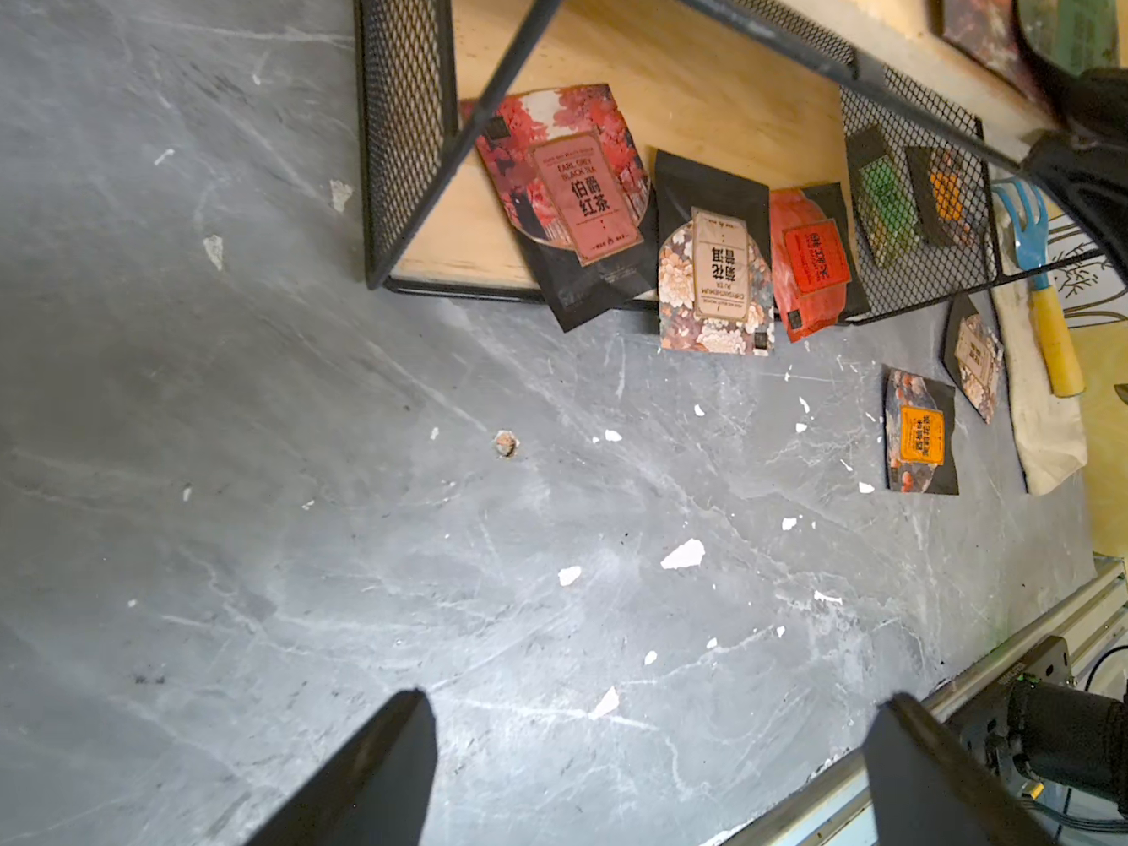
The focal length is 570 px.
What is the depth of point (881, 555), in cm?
37.2
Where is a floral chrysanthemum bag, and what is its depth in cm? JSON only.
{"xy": [718, 281], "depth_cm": 28.2}
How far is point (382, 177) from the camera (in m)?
0.189
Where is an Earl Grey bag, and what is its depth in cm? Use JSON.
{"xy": [575, 193], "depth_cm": 23.8}
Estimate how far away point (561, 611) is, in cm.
23.5
